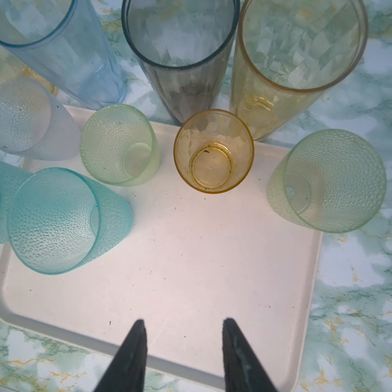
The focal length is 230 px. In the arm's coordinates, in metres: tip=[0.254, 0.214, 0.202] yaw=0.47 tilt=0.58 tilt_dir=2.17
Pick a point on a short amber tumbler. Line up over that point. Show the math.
Short amber tumbler: pixel (213, 151)
Going straight down, the gripper lands at: (194, 262)
Error right in the image ≈ 0.026 m
Error up in the image ≈ 0.127 m
Image right, in the arm's axes = (cos(yaw), sin(yaw)) = (cos(0.47), sin(0.47)) = (0.892, 0.453)
Image up, in the arm's axes = (-sin(yaw), cos(yaw)) = (-0.453, 0.892)
Move = error right × image right + error up × image up = 0.026 × (0.892, 0.453) + 0.127 × (-0.453, 0.892) = (-0.034, 0.125) m
Target = tip + move = (0.254, 0.214) + (-0.034, 0.125) = (0.220, 0.339) m
Length of the move = √((-0.034)² + 0.125²) = 0.130 m
Lined up before moving (within 0.02 m)? 0.130 ≥ 0.02, so no
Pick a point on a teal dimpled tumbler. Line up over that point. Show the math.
Teal dimpled tumbler: pixel (57, 222)
Going straight down, the gripper lands at: (194, 262)
Error right in the image ≈ -0.105 m
Error up in the image ≈ 0.044 m
Image right, in the arm's axes = (cos(yaw), sin(yaw)) = (cos(0.47), sin(0.47)) = (0.892, 0.453)
Image up, in the arm's axes = (-sin(yaw), cos(yaw)) = (-0.453, 0.892)
Move = error right × image right + error up × image up = -0.105 × (0.892, 0.453) + 0.044 × (-0.453, 0.892) = (-0.114, -0.008) m
Target = tip + move = (0.254, 0.214) + (-0.114, -0.008) = (0.140, 0.206) m
Length of the move = √((-0.114)² + (-0.008)²) = 0.114 m
Lined up before moving (within 0.02 m)? 0.114 ≥ 0.02, so no
